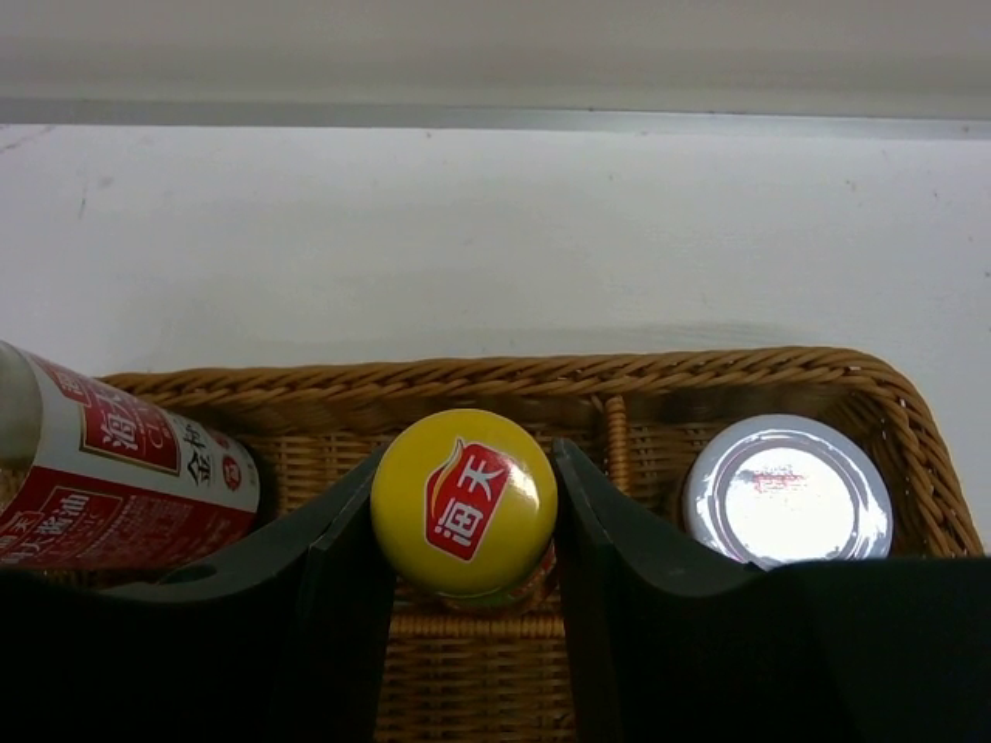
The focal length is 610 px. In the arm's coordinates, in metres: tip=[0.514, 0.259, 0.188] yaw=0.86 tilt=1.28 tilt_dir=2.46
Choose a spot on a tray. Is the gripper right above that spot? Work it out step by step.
Tray: at (466, 680)
Where the gripper would land: (477, 455)
Gap right in the picture ≈ -0.027 m
Gap up in the picture ≈ -0.058 m
Picture right, in the arm's axes = (cos(yaw), sin(yaw)) = (cos(0.86), sin(0.86)) = (0.652, 0.758)
Picture up, in the arm's axes = (-sin(yaw), cos(yaw)) = (-0.758, 0.652)
Move = gap right × picture right + gap up × picture up = -0.027 × (0.652, 0.758) + (-0.058) × (-0.758, 0.652) = (0.026, -0.058) m
Goal = tip + move = (0.514, 0.259) + (0.026, -0.058) = (0.540, 0.201) m
Distance to move = √(0.026² + (-0.058)²) = 0.064 m
Lined up (within 0.02 m)? 0.064 ≥ 0.02, so no
